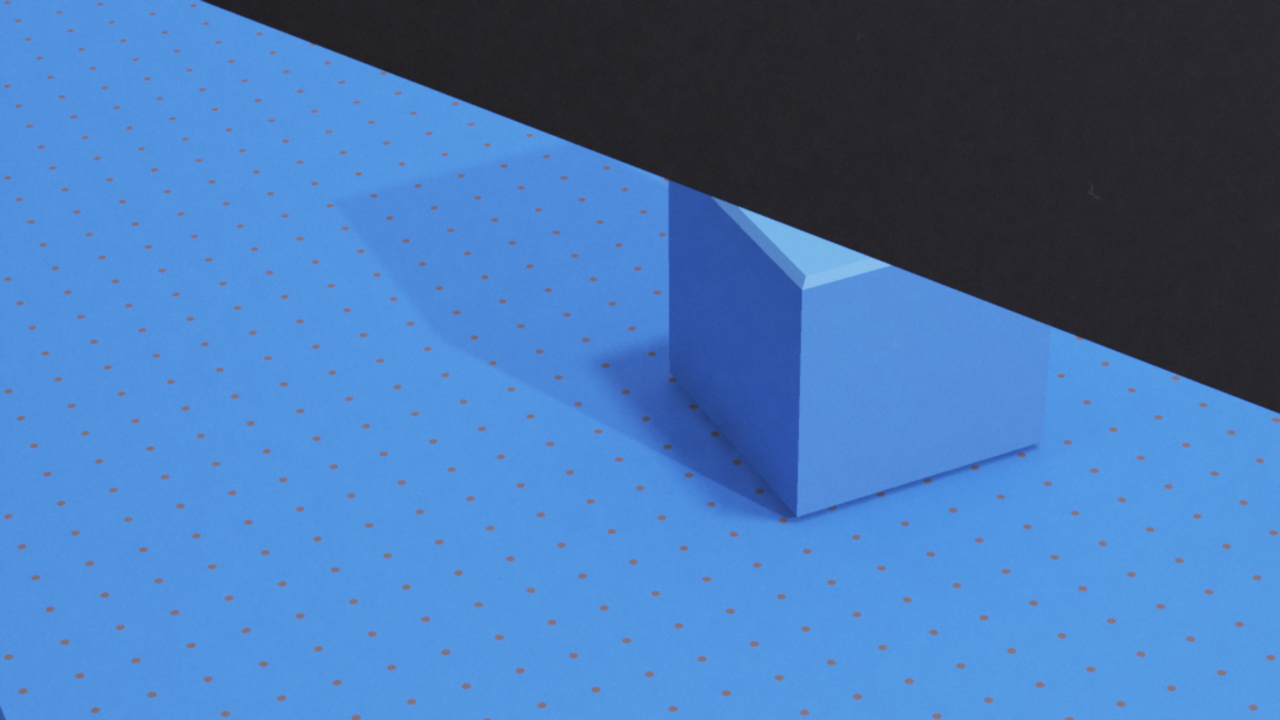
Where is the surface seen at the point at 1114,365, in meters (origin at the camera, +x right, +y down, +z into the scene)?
(0.085, 0.001, 0.565)

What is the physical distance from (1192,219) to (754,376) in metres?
0.24

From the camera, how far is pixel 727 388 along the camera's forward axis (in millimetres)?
540

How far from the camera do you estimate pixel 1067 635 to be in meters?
0.50

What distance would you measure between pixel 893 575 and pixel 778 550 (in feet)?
0.07

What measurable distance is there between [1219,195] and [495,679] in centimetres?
22.7

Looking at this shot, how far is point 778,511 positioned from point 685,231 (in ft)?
0.17

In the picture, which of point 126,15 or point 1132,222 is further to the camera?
point 126,15

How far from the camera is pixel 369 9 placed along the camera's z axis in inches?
13.86

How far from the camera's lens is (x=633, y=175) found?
0.62 meters

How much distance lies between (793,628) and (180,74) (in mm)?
220

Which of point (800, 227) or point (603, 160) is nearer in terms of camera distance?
point (800, 227)

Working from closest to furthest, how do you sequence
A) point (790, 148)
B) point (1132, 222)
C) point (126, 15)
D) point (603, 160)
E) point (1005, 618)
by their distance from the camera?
point (1132, 222)
point (790, 148)
point (1005, 618)
point (603, 160)
point (126, 15)

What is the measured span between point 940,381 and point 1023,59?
23.0 centimetres

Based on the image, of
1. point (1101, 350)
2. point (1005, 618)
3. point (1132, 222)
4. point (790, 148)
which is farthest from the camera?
point (1101, 350)

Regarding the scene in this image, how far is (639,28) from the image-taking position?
32.7 centimetres

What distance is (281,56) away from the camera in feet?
2.18

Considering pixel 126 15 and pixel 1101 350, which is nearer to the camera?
pixel 1101 350

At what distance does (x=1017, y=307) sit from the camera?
1.026ft

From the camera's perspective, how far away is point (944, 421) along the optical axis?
0.53 meters

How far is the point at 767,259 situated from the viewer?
510 mm

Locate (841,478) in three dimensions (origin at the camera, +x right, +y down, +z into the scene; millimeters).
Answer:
(34, 20, 526)

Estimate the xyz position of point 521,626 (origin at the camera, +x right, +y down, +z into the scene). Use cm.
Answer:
(-1.9, 4.3, 50.6)
